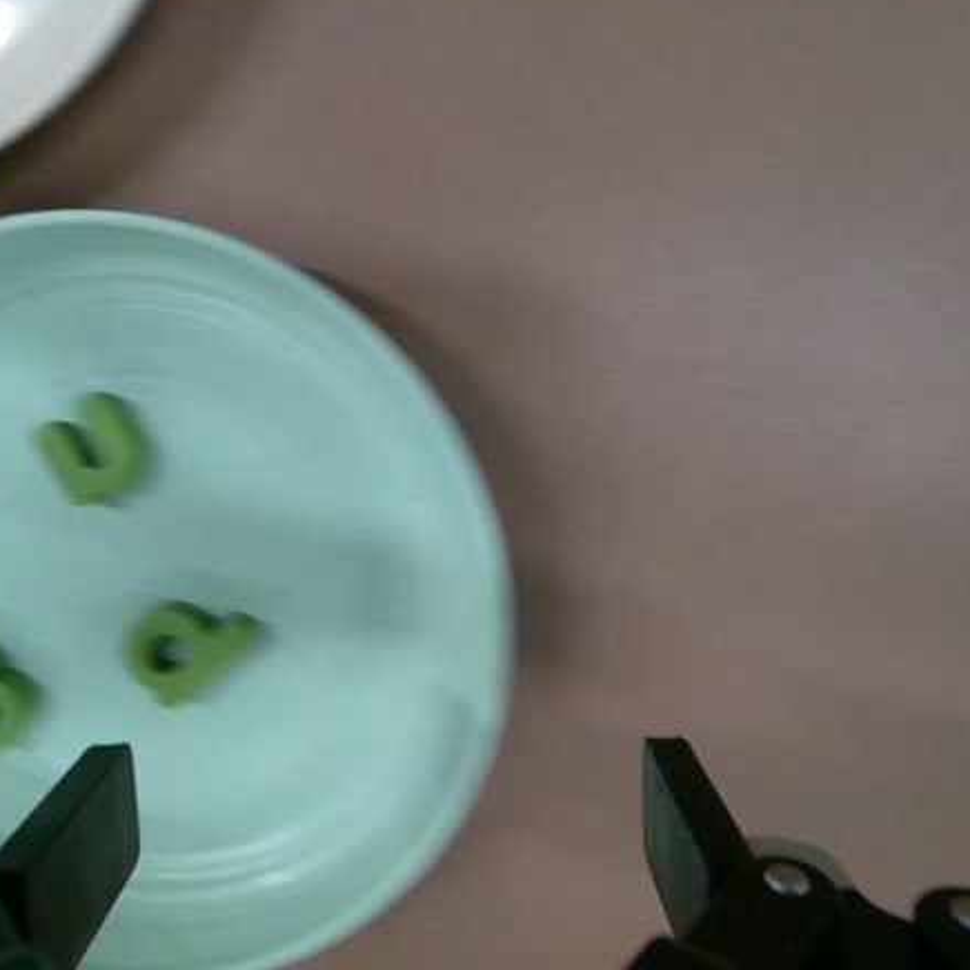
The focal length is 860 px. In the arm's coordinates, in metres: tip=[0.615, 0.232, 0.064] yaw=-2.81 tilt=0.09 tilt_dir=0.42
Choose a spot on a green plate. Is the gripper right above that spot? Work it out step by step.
Green plate: at (312, 501)
Spot straight below the gripper: (421, 648)
Error right in the image ≈ -0.029 m
Error up in the image ≈ 0.036 m
Image right, in the arm's axes = (cos(yaw), sin(yaw)) = (cos(-2.81), sin(-2.81)) = (-0.946, -0.326)
Image up, in the arm's axes = (-sin(yaw), cos(yaw)) = (0.326, -0.946)
Move = error right · image right + error up · image up = -0.029 · (-0.946, -0.326) + 0.036 · (0.326, -0.946) = (0.039, -0.025) m
Goal = tip + move = (0.615, 0.232) + (0.039, -0.025) = (0.654, 0.207) m
Distance to move = √(0.039² + (-0.025)²) = 0.046 m
Lined up (within 0.02 m)? 0.046 ≥ 0.02, so no
